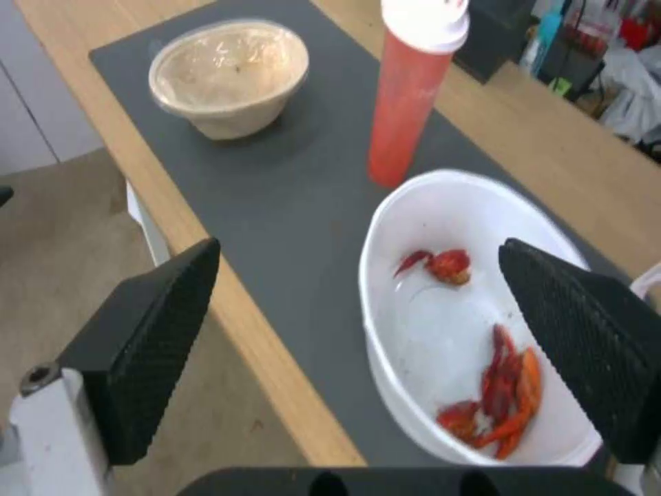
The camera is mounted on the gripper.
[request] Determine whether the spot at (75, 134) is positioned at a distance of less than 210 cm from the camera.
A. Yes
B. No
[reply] A
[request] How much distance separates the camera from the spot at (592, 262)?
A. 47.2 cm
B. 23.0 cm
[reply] A
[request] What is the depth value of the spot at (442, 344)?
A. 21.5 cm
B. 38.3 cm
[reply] B
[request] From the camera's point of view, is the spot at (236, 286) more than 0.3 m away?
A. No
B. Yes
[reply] B
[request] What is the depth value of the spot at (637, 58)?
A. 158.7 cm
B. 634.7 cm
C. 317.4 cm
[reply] A
